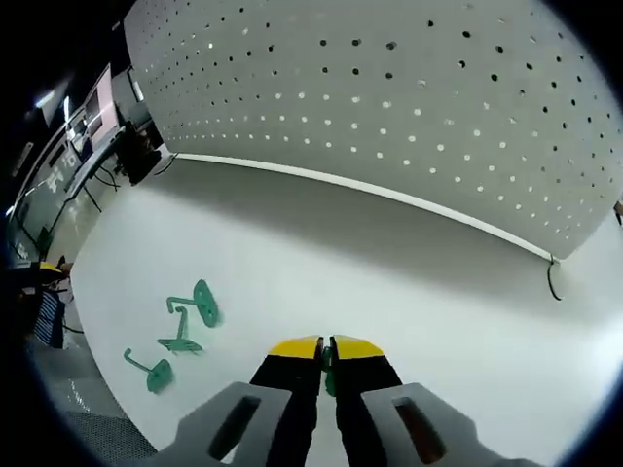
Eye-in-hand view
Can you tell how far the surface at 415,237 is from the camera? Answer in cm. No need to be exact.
About 18 cm from the camera.

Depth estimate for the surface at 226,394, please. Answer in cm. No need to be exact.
Roughly 5 cm.

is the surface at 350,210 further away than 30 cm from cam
No

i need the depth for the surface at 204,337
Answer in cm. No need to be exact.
14 cm.

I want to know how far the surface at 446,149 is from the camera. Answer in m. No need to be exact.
Around 0.14 m.

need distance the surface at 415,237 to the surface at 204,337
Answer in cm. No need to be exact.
Looks like 21 cm.

